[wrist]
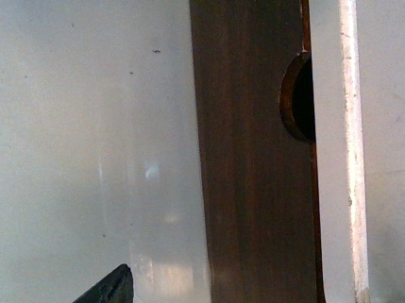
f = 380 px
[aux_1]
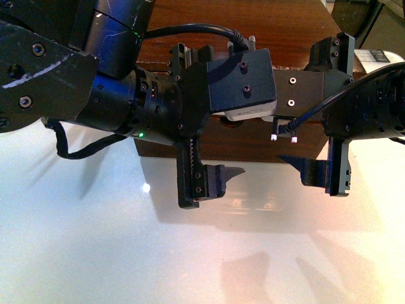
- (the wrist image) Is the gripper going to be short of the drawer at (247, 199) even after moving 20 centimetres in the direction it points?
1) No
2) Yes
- 1
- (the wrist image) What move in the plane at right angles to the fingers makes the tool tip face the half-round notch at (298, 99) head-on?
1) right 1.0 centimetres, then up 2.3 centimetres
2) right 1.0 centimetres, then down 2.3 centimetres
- 1
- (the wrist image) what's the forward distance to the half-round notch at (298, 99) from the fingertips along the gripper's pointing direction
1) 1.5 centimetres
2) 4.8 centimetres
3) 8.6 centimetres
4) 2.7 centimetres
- 3
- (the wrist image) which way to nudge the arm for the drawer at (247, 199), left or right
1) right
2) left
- 2
